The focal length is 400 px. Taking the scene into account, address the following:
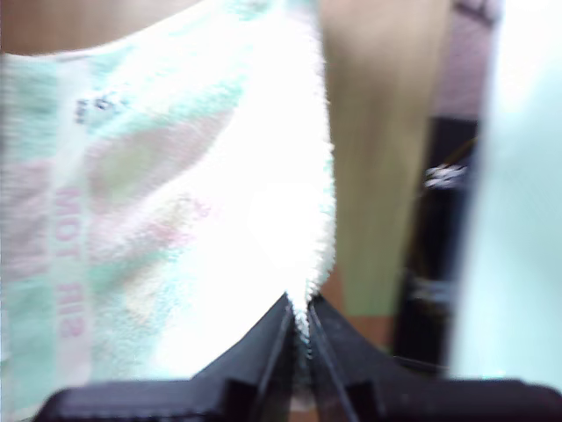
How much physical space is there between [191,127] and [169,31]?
0.07m

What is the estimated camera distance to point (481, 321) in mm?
216

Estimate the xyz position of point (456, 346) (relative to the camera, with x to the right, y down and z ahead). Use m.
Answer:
(0.092, 0.071, 0.217)

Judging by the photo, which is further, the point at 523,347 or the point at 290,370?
the point at 523,347

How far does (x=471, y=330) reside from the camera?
0.22 metres

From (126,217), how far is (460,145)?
201 millimetres

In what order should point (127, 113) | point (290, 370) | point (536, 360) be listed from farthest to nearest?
1. point (127, 113)
2. point (536, 360)
3. point (290, 370)

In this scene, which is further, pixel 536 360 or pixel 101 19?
pixel 101 19

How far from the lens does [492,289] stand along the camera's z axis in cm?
21.7

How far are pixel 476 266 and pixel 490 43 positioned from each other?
13.7 cm

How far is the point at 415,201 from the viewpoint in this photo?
23.1 centimetres

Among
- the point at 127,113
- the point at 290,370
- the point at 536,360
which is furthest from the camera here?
the point at 127,113

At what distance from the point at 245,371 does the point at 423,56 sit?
22.5 cm

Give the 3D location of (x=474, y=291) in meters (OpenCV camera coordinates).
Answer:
(0.103, 0.042, 0.220)

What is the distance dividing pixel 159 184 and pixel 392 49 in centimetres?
16.4

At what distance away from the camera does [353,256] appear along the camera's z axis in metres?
0.23

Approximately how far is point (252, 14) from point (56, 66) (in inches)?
5.11

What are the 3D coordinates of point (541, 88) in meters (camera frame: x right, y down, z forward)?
(0.147, -0.073, 0.230)

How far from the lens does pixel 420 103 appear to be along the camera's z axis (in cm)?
23.9

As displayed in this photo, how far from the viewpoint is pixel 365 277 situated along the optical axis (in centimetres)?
22.5

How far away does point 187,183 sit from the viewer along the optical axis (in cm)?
23.5

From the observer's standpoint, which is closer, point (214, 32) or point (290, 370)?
point (290, 370)

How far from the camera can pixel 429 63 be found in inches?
9.53
